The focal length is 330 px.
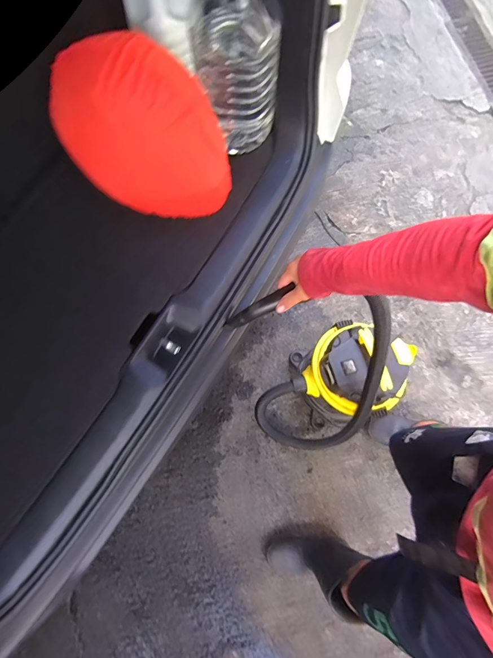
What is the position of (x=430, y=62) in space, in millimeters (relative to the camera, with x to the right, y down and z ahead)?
(904, -1305, 1633)

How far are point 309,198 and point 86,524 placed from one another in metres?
0.858

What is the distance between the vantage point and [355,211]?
1478 millimetres

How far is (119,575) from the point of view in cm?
108.3

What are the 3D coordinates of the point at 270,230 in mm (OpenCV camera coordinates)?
(55, -225, 761)

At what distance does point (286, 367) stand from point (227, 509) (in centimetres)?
54.0

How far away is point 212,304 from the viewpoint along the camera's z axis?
2.310 feet

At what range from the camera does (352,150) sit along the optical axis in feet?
5.014

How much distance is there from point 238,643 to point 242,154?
54.73 inches

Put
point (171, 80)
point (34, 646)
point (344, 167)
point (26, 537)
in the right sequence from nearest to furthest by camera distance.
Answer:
point (171, 80) → point (26, 537) → point (34, 646) → point (344, 167)

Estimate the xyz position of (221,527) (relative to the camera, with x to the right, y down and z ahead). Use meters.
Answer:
(-0.084, 0.677, 1.134)

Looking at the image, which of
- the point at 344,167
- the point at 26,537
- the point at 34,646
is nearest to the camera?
the point at 26,537

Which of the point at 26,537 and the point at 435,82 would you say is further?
the point at 435,82

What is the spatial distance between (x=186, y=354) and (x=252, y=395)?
61.6 cm

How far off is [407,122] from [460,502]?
1.684 meters

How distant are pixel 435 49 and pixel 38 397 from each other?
89.12 inches

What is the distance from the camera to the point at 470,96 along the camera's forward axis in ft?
5.171

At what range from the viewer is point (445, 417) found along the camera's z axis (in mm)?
1239

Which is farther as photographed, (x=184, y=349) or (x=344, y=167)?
(x=344, y=167)

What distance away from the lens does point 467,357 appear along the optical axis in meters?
1.318

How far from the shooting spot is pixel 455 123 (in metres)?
1.562

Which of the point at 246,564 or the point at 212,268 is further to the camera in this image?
the point at 246,564

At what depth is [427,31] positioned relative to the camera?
5.485 feet
